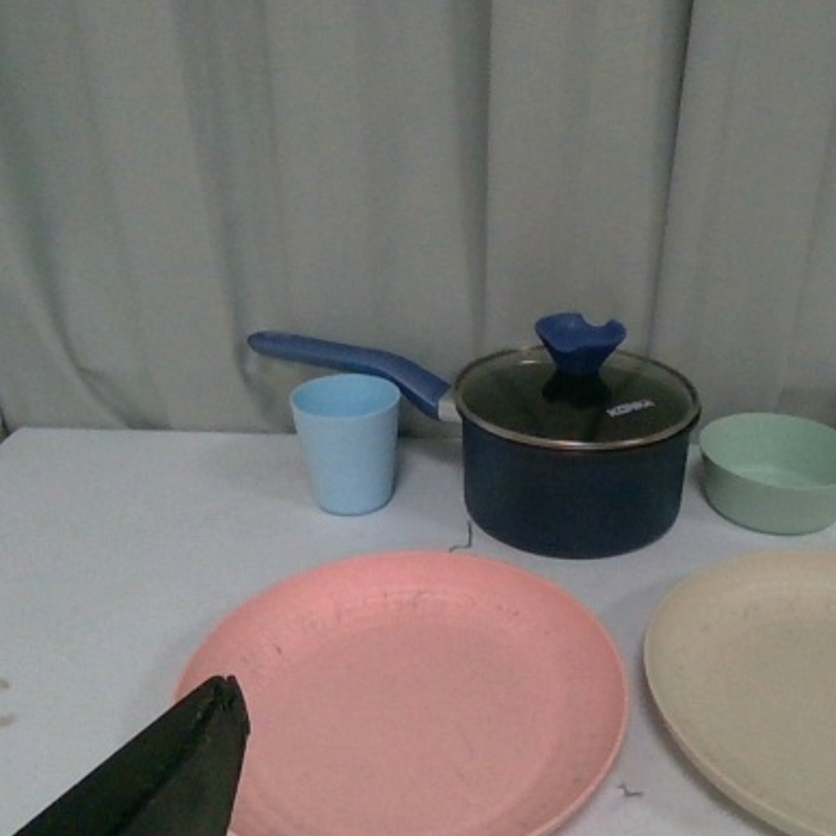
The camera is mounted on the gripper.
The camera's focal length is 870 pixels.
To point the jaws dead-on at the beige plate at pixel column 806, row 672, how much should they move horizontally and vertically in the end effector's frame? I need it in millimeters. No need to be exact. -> 162 mm to the right and 253 mm down
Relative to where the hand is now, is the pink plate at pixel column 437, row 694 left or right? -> left
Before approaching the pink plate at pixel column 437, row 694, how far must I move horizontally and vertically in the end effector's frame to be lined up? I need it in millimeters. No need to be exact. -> 42 mm to the left and 250 mm down
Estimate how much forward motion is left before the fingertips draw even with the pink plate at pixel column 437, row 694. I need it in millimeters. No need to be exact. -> 271 mm
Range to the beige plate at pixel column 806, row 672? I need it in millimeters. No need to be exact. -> 480 mm
